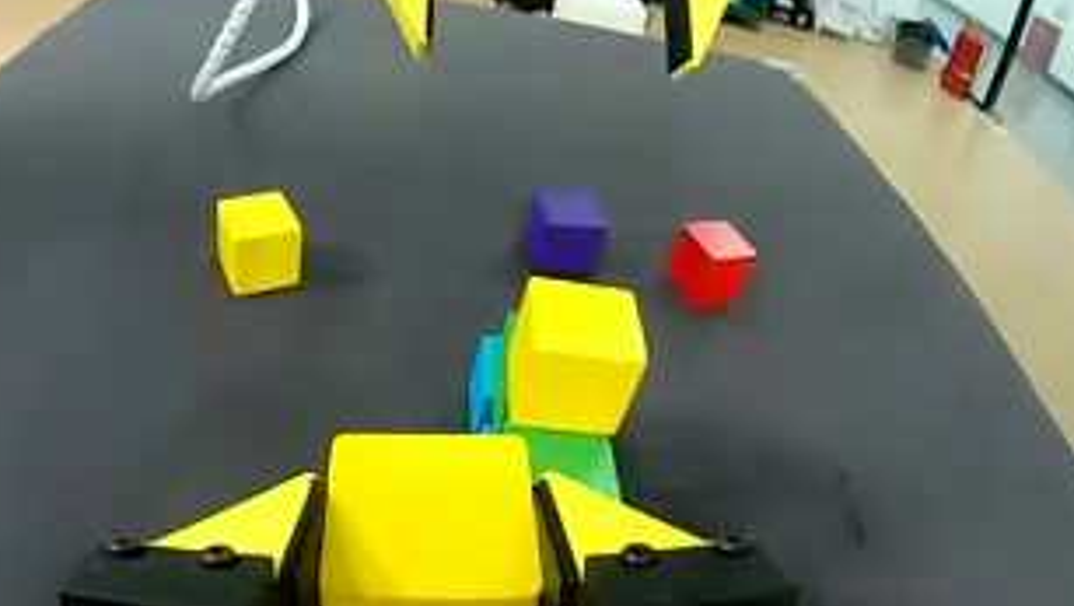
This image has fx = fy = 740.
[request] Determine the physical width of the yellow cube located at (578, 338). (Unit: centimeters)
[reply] 3.4 centimeters.
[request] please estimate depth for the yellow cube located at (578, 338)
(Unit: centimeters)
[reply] 18.5 centimeters.
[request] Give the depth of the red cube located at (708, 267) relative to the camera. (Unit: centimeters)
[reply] 34.1 centimeters.
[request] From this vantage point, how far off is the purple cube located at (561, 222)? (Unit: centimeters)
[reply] 34.2 centimeters.
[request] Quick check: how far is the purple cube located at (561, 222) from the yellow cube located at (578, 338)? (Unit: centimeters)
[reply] 16.1 centimeters.
